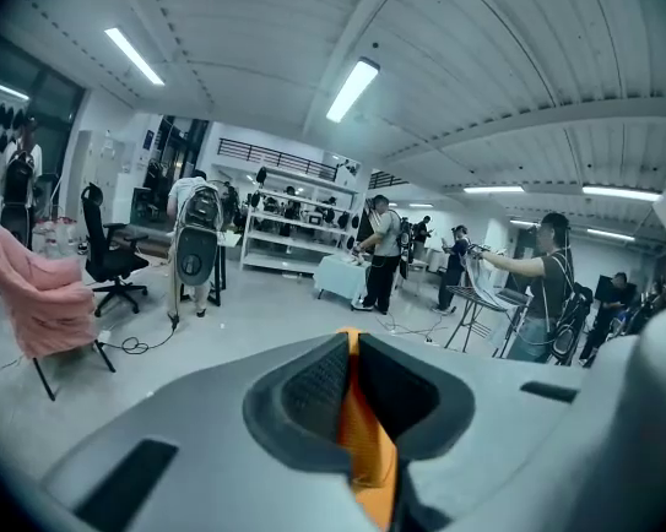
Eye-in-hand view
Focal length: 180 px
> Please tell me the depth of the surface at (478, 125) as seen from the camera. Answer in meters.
roughly 1.52 m
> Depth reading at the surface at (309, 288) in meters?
roughly 3.10 m
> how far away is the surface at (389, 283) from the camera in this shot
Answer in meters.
roughly 2.55 m
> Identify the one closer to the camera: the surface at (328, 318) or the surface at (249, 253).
the surface at (328, 318)
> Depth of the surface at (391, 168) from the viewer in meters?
roughly 3.77 m
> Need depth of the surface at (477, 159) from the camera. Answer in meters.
roughly 2.33 m
